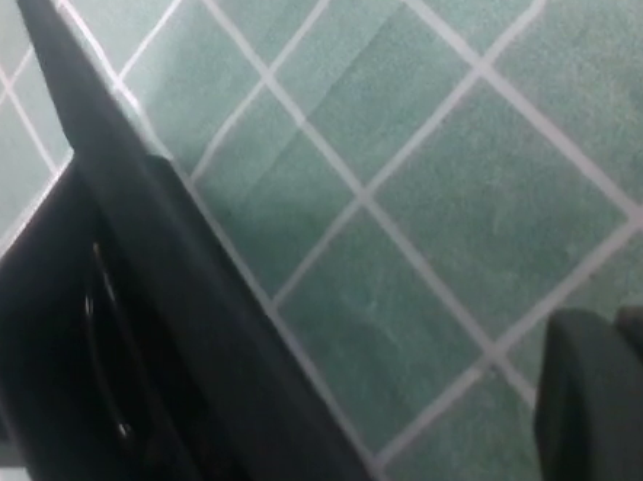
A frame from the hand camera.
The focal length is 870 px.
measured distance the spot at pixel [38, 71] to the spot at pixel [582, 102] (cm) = 19.3
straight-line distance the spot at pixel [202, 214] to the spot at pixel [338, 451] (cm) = 7.9
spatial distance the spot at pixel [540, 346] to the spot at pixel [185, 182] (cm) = 11.1
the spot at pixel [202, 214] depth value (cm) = 23.9
